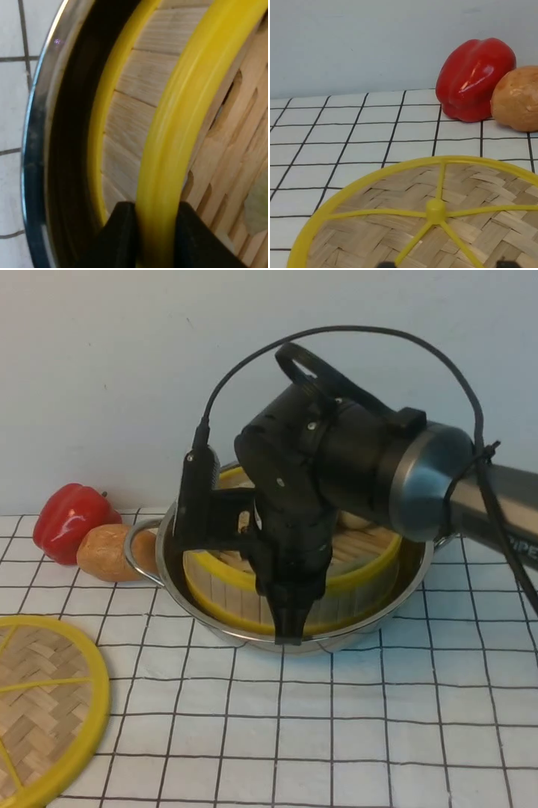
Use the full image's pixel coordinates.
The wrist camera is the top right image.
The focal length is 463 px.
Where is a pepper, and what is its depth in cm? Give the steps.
Position in the image: (474, 76)
Endpoints: (453, 119), (492, 37)
Size in the image = sqrt((492 - 453)^2 + (119 - 37)^2) = 91 px
Actual size ≈ 9.1 cm
Depth = focal length * actual size / size in the image = 463 * 9.1 / 91 = 46.3 cm
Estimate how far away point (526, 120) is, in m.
0.437
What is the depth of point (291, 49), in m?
0.534
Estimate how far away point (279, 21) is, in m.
0.514
